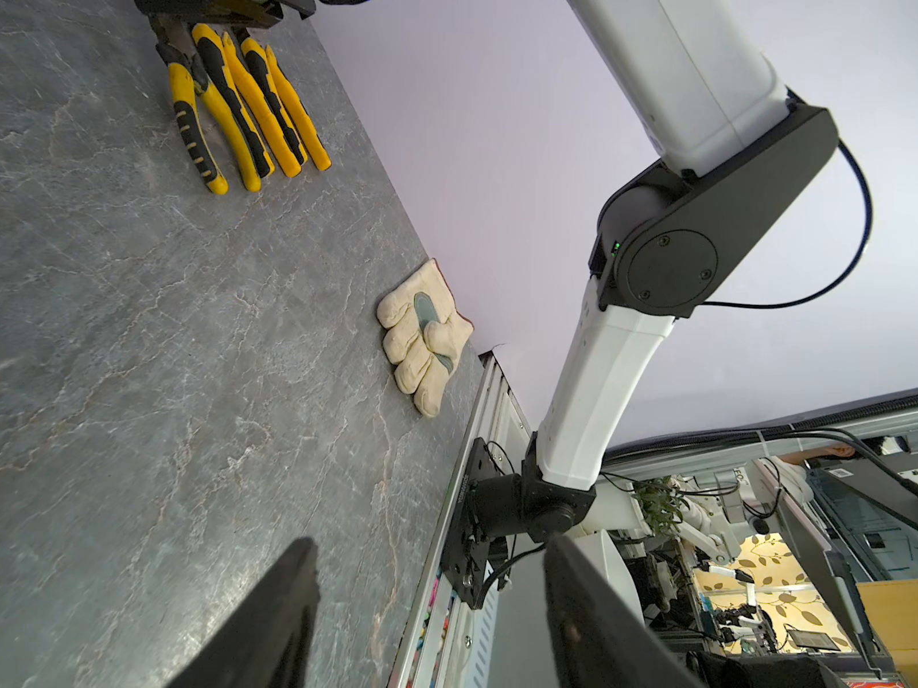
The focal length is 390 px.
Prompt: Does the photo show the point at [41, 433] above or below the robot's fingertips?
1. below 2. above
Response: 2

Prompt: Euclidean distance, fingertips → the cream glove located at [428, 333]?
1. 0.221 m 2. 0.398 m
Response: 2

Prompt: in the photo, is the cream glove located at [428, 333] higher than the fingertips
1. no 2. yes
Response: 2

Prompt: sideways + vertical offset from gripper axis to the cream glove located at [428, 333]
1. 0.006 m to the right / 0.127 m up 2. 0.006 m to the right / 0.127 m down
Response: 2

